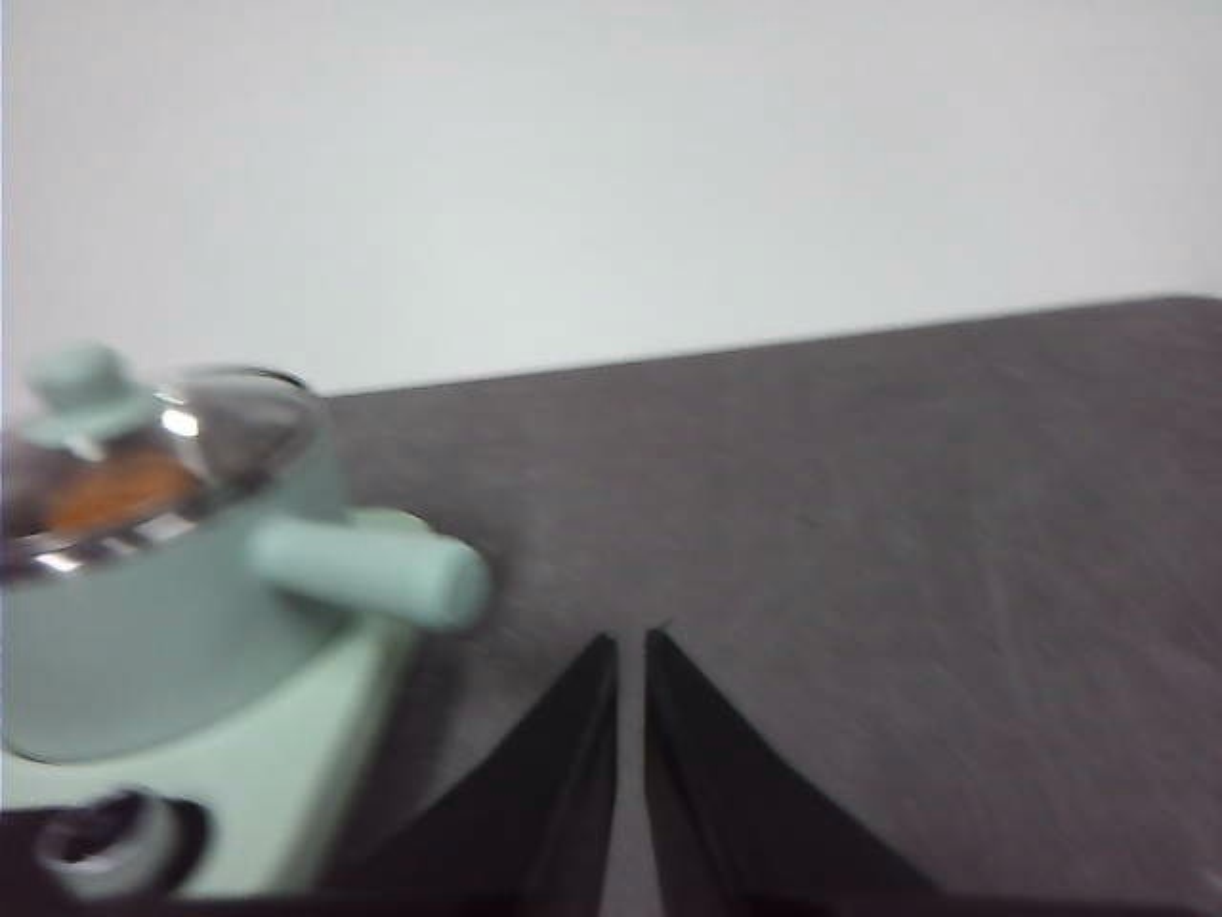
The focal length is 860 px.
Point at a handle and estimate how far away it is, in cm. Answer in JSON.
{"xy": [365, 566], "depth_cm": 29.4}
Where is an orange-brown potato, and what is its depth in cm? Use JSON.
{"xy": [113, 493], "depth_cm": 32.6}
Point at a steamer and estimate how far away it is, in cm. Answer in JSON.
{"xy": [134, 619], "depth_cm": 29.4}
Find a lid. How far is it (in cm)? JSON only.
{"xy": [144, 446], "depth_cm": 33.3}
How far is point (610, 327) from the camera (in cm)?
74.0
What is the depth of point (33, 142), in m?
0.682
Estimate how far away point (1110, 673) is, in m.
0.361
